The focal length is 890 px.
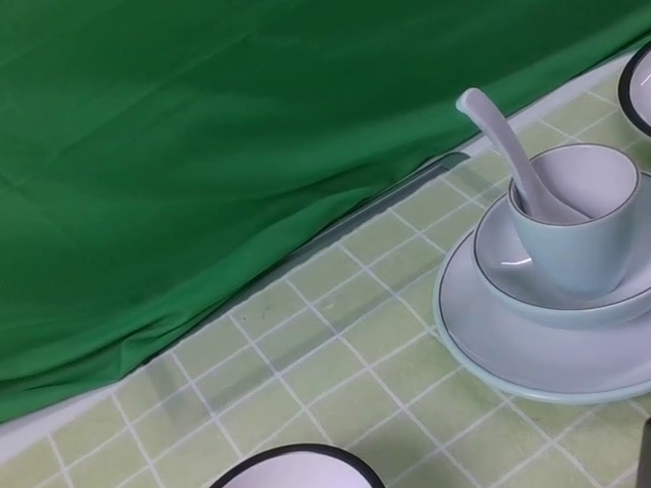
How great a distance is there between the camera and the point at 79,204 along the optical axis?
597 mm

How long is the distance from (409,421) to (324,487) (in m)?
0.080

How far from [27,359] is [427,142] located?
33.1cm

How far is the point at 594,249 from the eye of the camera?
49.1cm

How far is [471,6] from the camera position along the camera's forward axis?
2.171 feet

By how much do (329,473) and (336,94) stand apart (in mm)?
292

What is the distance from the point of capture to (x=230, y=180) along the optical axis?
2.088ft

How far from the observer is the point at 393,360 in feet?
1.844

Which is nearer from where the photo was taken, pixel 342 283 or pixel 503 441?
pixel 503 441

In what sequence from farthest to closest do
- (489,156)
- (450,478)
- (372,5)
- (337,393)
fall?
(489,156), (372,5), (337,393), (450,478)

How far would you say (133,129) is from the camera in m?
0.590

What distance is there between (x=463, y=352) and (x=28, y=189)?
0.959ft

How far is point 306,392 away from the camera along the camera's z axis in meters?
0.564

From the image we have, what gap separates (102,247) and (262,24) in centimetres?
18.6

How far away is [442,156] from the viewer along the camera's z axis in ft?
2.292

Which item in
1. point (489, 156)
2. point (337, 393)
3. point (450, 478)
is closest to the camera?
point (450, 478)

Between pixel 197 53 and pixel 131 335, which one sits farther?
pixel 131 335

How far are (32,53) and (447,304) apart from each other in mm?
294

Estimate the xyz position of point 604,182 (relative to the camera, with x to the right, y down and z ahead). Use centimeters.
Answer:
(16.0, -3.5, 50.9)

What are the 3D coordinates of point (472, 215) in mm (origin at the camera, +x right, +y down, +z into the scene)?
(106, -21, 641)

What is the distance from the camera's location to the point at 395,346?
570mm

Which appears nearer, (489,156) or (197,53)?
(197,53)

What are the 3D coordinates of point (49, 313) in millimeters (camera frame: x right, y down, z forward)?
(-189, 48, 624)
